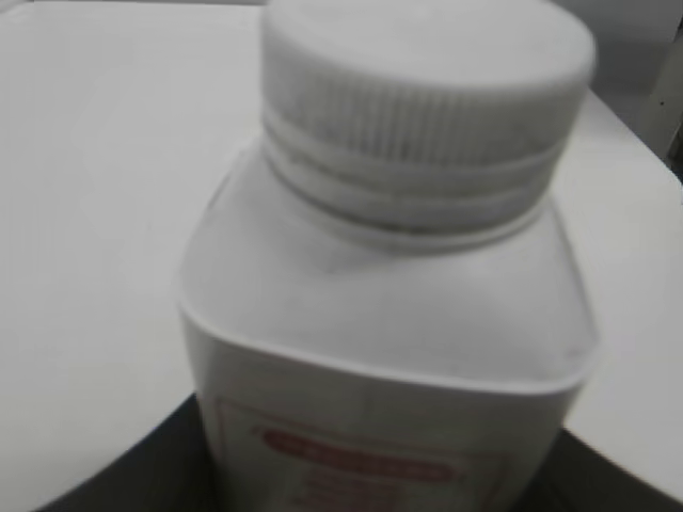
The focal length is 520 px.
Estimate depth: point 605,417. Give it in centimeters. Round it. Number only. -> 18
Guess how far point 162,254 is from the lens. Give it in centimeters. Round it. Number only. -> 24
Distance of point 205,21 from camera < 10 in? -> No.
